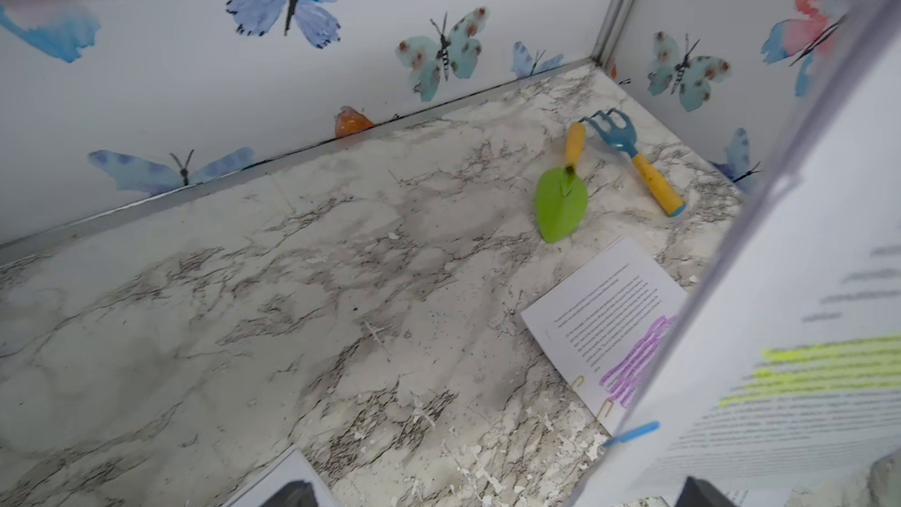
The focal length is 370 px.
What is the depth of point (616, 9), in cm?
67.5
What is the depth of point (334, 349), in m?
0.349
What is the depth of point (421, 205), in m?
0.453
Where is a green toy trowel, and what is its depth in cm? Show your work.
Pixel: (562, 197)
Endpoints: (537, 182), (583, 182)
Size in pixels = 583 - 537 = 46 px
True size: about 6.2 cm
Depth = focal length * true size / size in pixels = 370 * 6.2 / 46 = 49.9 cm
